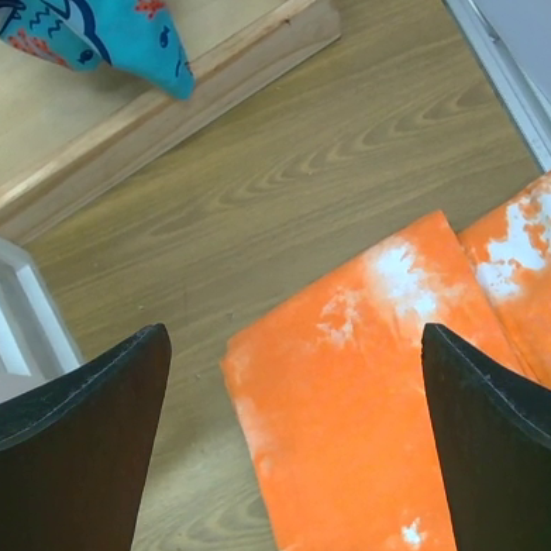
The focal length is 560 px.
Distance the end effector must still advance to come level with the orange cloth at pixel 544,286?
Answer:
12.0 centimetres
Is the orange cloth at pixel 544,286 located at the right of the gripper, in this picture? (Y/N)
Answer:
Y
